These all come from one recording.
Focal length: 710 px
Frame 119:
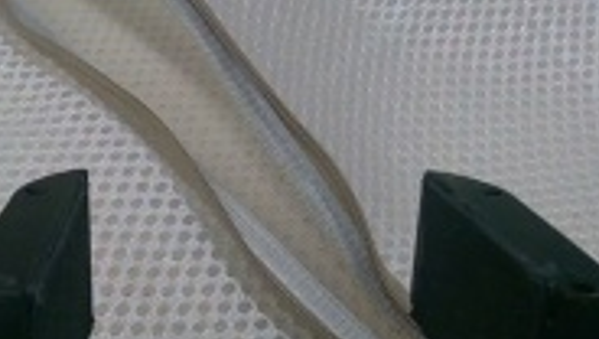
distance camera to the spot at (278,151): 6.5 inches
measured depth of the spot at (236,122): 6.6 inches
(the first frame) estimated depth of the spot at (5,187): 6.0 inches
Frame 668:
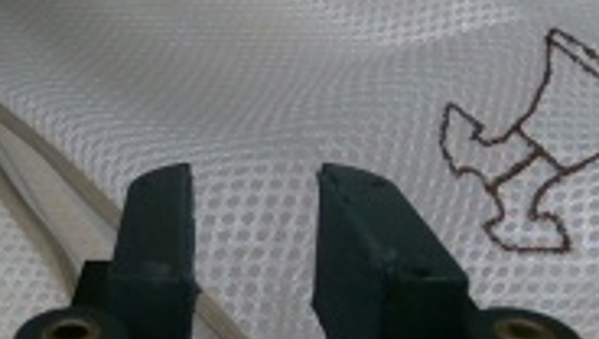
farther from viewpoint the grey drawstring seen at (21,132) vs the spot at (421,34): The spot at (421,34)
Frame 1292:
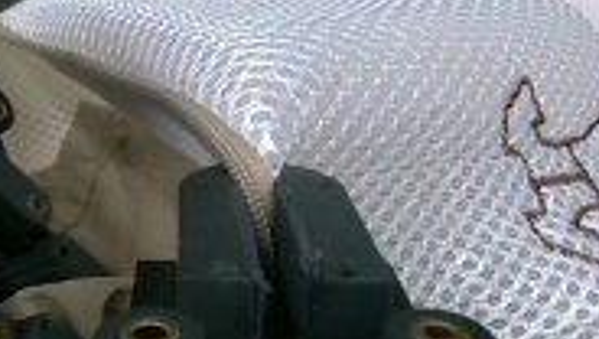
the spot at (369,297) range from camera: 3.9 inches
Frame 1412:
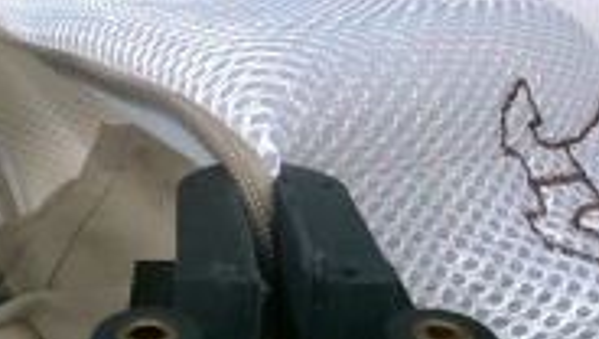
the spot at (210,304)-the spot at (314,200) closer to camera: The spot at (210,304)
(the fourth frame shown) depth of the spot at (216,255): 3.2 inches
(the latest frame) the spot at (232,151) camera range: 4.6 inches
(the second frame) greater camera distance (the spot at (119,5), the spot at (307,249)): The spot at (119,5)
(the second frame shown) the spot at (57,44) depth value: 8.6 inches
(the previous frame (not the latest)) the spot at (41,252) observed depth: 5.6 inches
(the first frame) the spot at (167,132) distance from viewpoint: 6.5 inches
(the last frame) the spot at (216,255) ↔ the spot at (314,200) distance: 0.8 inches
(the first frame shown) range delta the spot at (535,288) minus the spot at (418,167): -3.9 inches
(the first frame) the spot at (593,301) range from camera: 2.9 inches
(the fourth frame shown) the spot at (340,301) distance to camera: 3.0 inches
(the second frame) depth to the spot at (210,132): 7.0 inches
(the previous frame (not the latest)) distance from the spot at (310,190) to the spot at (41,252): 2.4 inches
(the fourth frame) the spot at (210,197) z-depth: 3.9 inches
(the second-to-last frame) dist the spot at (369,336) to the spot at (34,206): 3.2 inches
